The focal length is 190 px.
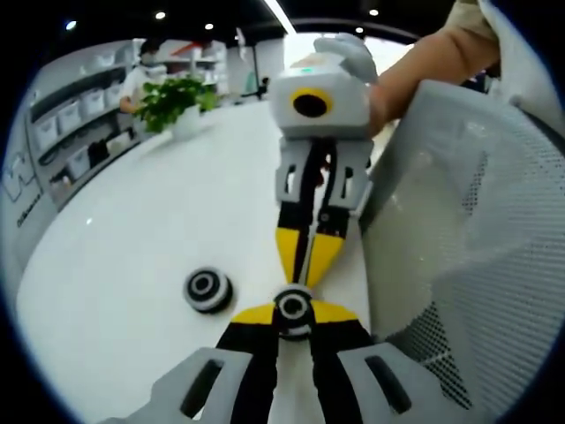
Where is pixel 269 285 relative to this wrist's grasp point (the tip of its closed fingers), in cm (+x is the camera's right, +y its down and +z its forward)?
(-2.0, 0.2, 4.3)

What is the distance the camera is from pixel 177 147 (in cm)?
56.1

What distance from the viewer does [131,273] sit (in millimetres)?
166

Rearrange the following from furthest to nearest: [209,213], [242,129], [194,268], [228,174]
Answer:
[242,129] → [228,174] → [209,213] → [194,268]

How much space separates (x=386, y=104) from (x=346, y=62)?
0.118 metres

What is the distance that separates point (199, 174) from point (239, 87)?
481.0 cm

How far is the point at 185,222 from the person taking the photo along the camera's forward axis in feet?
0.764

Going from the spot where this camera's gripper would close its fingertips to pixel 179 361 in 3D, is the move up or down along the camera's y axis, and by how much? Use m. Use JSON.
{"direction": "down", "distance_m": 0.059}

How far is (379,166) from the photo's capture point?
8.64 inches

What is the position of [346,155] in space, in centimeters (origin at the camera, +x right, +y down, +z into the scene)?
(4.6, -5.0, 14.0)

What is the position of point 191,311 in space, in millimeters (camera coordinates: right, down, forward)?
(-88, 84, 138)

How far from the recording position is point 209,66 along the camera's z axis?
100.72 inches

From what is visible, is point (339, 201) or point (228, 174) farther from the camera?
point (228, 174)

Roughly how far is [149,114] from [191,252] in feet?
2.278

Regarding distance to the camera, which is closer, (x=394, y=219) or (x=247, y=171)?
(x=394, y=219)

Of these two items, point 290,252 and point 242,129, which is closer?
point 290,252

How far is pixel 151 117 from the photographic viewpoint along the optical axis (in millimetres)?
512

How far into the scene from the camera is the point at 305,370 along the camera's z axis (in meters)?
0.101

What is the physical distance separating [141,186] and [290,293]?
1.426ft

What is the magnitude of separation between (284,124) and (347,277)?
0.141 metres

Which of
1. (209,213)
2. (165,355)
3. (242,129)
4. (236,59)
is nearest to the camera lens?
(165,355)

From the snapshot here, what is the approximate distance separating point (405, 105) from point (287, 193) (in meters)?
0.203

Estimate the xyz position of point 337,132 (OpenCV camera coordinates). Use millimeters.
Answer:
(38, -66, 134)

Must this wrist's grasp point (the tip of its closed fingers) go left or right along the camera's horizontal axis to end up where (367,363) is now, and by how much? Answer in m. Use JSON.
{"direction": "right", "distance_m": 0.026}

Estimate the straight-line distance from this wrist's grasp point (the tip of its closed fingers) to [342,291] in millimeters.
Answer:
54

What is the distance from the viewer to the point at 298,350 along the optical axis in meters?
0.113

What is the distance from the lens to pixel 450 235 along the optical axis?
118 millimetres
